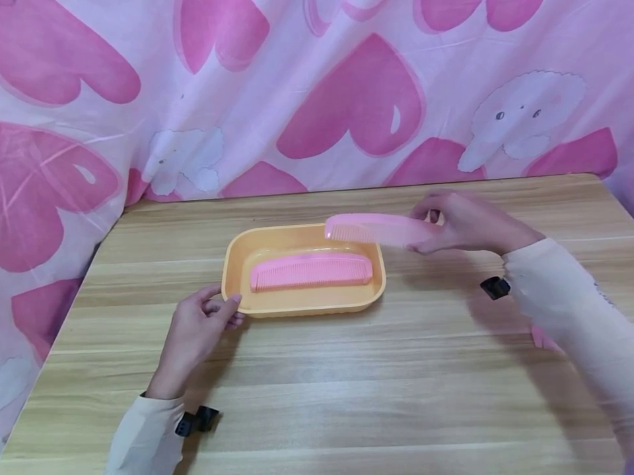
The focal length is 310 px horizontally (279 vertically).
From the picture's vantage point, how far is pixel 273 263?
0.496m

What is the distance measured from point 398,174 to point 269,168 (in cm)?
25.7

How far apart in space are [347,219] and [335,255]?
0.274ft

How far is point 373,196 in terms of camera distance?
0.635 meters

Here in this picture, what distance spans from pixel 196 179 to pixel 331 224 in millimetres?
322

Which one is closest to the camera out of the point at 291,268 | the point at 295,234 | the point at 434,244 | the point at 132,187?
the point at 434,244

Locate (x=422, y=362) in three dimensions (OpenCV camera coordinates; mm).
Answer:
(150, 196, 435)

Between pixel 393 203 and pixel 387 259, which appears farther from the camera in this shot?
pixel 393 203

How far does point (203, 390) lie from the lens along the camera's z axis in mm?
447

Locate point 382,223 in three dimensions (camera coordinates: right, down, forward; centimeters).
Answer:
(9.6, -2.2, 44.5)

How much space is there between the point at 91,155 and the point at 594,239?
863mm

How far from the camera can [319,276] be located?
0.492 m

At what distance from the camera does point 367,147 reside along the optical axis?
0.560 m

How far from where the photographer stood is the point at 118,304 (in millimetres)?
510

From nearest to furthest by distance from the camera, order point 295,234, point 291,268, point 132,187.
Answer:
point 291,268, point 295,234, point 132,187

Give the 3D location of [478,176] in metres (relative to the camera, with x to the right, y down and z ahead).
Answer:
(0.333, -0.139, 0.632)

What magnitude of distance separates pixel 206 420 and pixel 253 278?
8.46 inches

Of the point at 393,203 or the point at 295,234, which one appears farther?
the point at 393,203

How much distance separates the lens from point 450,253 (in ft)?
1.788

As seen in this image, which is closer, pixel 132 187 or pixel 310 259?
pixel 310 259

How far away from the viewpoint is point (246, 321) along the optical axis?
48.2cm

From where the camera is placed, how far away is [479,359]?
43.5cm

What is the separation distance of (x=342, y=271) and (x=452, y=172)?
0.333 m
